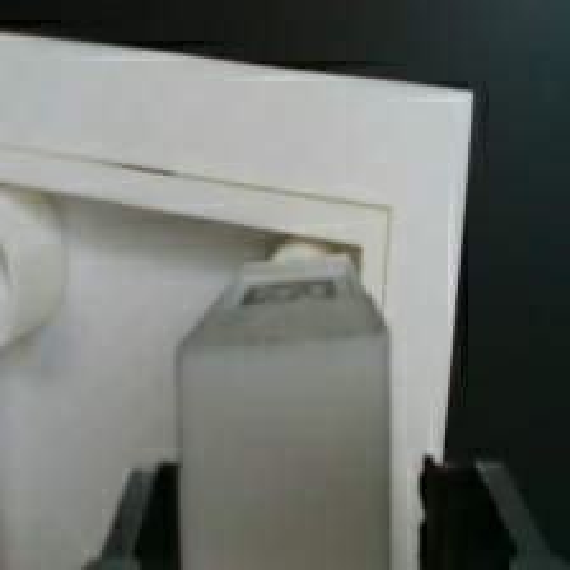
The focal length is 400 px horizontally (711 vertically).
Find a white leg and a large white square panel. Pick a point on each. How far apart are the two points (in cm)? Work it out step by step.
White leg: at (288, 408), depth ≈ 7.0 cm
Large white square panel: at (153, 332), depth ≈ 16.3 cm
Gap across the image ≈ 5.5 cm
Depth gap = 16.3 − 7.0 = 9.3 cm
Total distance = √(gap across the image² + depth gap²) = √(5.5² + 9.3²) = 10.8 cm
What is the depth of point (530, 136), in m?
0.14
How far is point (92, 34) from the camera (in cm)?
15.5
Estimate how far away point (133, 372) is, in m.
0.17
